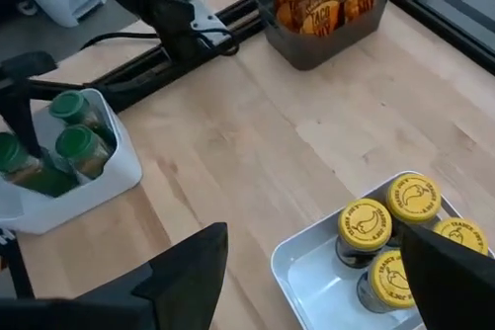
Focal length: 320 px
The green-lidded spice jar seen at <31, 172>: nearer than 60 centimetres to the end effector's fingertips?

yep

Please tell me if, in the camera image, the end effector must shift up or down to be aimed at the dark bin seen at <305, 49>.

up

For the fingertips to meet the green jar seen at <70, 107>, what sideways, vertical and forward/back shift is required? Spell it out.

twenty-eight centimetres left, zero centimetres up, thirty-one centimetres forward

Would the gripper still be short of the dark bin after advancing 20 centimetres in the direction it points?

yep

